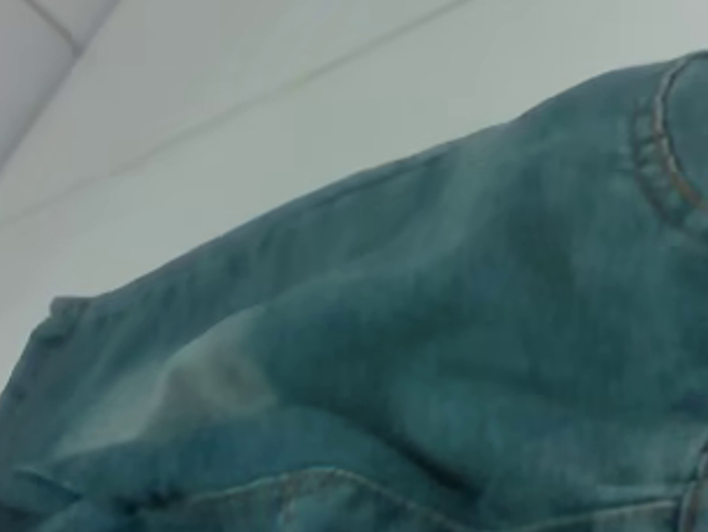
[INFO] estimated depth of the point at (646,317): 33.1 cm
[INFO] Euclidean the point at (124,430)–the point at (646,317): 24.2 cm
[INFO] lens-to-point at (263,101) distance: 70.1 cm
[INFO] the point at (3,528) distance from lens: 49.0 cm
[INFO] nearer the camera, the point at (676,68) or the point at (124,430): the point at (676,68)
[INFO] straight-line distance the point at (263,101) to the point at (393,507): 39.3 cm
